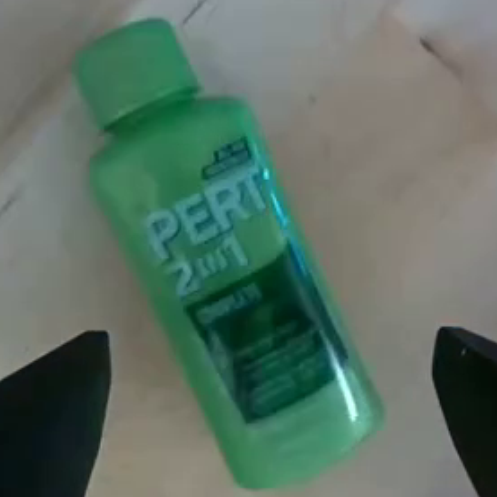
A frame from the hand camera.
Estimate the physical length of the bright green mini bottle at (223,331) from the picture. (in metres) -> roughly 0.099 metres
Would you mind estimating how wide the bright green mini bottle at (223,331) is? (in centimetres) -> roughly 3.3 centimetres
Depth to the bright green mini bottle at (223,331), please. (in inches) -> roughly 4.5 inches
